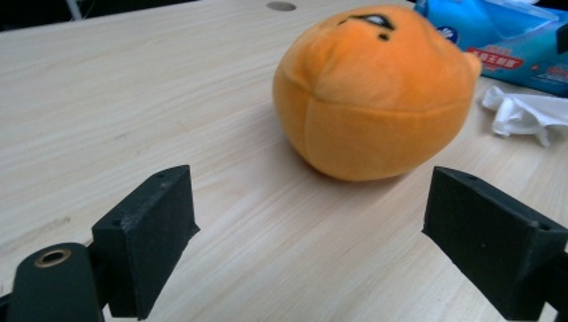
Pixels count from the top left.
- Width of the plush toy at (375, 87) please. Tell me briefly.
- Roughly 109 mm.
